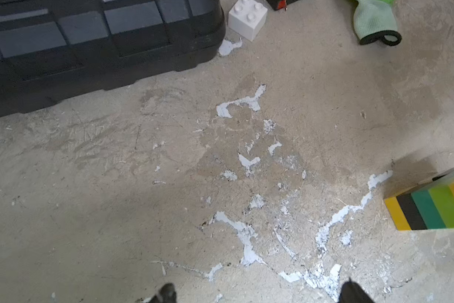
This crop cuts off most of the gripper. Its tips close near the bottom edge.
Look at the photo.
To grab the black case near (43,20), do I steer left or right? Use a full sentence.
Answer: To bring the tool in line with the black case near (43,20), nudge it left.
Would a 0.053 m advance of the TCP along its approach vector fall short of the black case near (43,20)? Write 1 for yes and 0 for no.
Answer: 1
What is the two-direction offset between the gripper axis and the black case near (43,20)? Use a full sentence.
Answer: The sideways and vertical offset from the gripper's axis to the black case near (43,20) is 0.145 m left and 0.089 m up.
